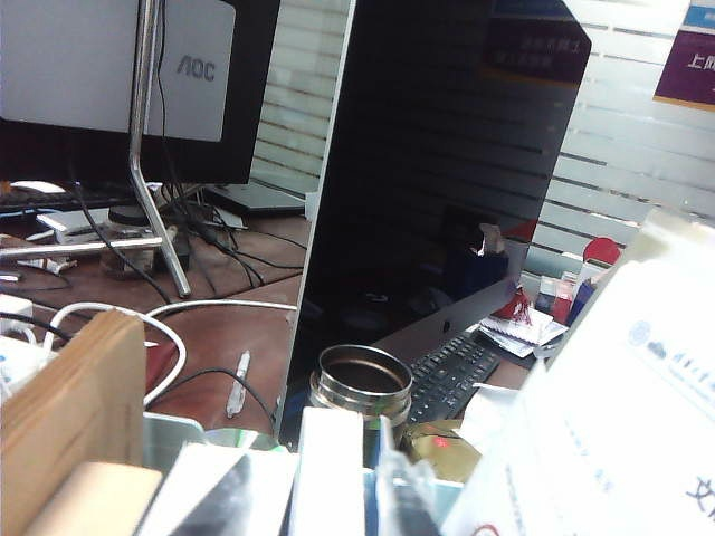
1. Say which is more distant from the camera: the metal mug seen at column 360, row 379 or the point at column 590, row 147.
point at column 590, row 147
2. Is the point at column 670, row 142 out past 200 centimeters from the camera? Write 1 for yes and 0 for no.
0
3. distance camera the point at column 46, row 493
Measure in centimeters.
12.5
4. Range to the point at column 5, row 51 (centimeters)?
58.9
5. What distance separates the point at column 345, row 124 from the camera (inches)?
12.7
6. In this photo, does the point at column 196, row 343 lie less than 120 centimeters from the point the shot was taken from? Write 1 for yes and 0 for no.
1
